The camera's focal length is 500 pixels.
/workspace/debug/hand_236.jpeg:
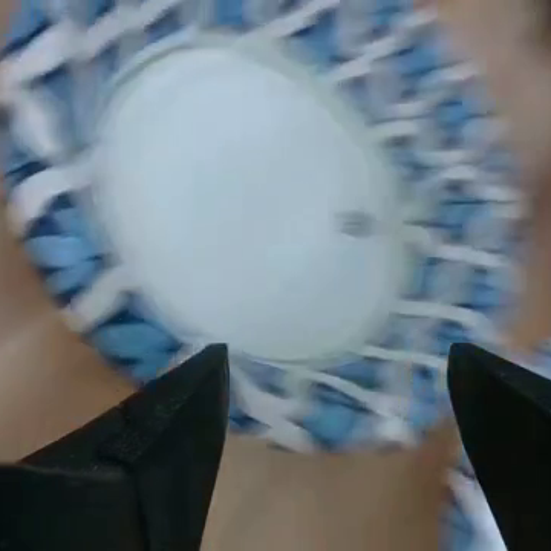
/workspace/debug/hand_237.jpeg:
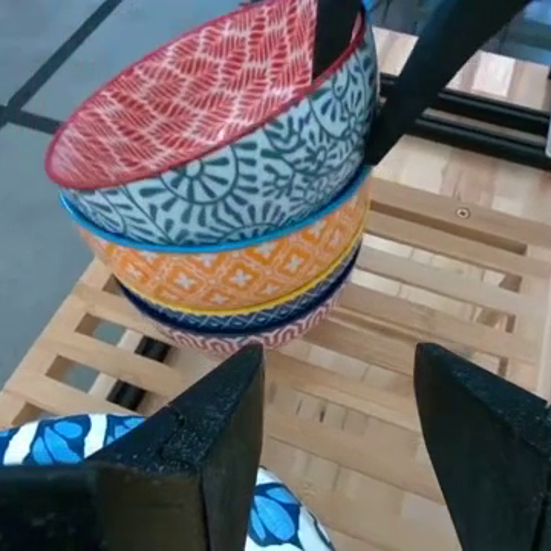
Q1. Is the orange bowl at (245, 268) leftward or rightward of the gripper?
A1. Left.

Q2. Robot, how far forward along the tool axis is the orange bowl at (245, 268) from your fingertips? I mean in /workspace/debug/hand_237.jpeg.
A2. Approx. 5.2 centimetres.

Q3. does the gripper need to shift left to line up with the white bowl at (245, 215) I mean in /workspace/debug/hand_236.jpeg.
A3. Yes.

